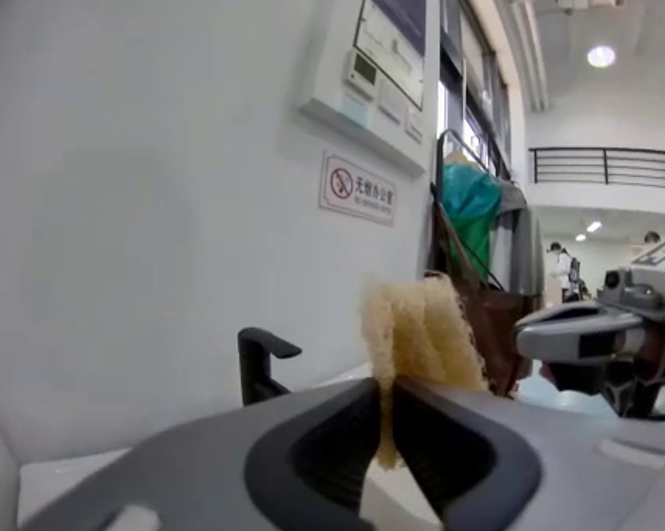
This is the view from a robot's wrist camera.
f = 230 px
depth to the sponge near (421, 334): 0.105 m
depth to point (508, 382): 0.450 m
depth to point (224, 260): 0.350 m
